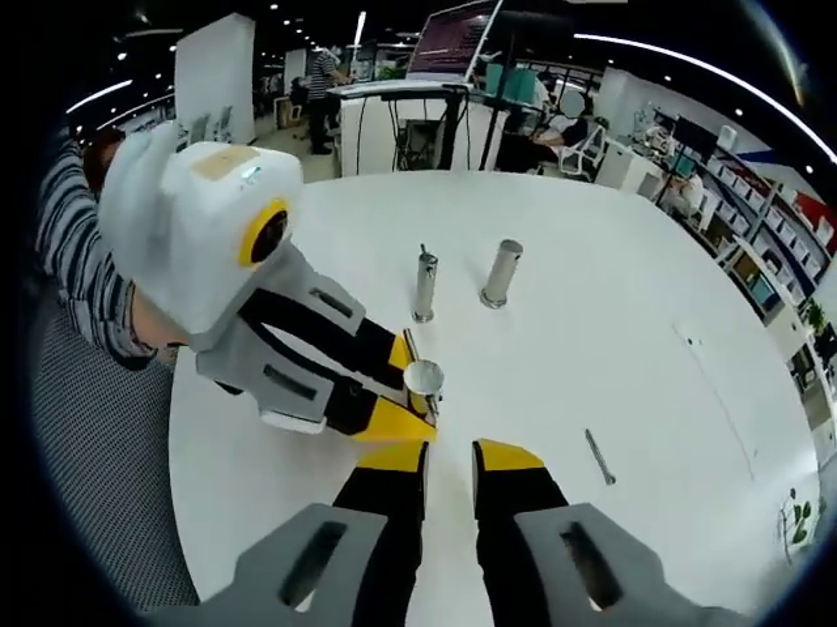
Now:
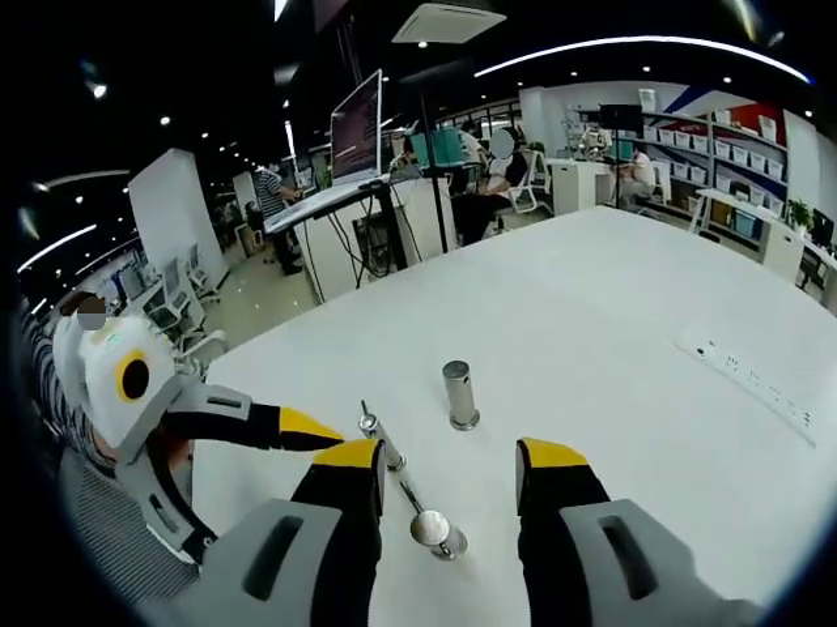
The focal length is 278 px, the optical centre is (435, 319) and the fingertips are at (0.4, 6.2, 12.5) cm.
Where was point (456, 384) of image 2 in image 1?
[506, 258]
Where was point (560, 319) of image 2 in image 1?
[584, 260]
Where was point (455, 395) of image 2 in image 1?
[500, 268]
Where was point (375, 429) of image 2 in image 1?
[434, 267]
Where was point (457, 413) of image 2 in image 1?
[489, 290]
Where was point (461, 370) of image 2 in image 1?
[515, 248]
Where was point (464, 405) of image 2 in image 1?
[501, 284]
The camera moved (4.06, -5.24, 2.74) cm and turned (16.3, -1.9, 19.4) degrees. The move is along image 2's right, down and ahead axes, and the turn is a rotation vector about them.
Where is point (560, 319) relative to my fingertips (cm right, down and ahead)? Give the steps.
Same point in image 1: (584, 260)
Lens distortion: too large to triangulate
Estimated depth ≈ 32.4 cm
Right of the camera ≈ 15.7 cm
Down from the camera ≈ 0.0 cm
Offset = (right, down, depth) − fingertips = (15.7, 0.0, 32.4) − (0.4, 6.2, 12.5) = (15.3, -6.2, 19.9) cm
Between the fingers? no
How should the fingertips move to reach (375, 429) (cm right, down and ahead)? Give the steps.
Same point in image 1: (434, 267)
Lens distortion: too large to triangulate
Estimated depth ≈ 16.6 cm
Right of the camera ≈ -3.8 cm
Down from the camera ≈ 7.1 cm
Offset = (right, down, depth) − fingertips = (-3.8, 7.1, 16.6) − (0.4, 6.2, 12.5) = (-4.2, 0.9, 4.1) cm
Between the fingers? no
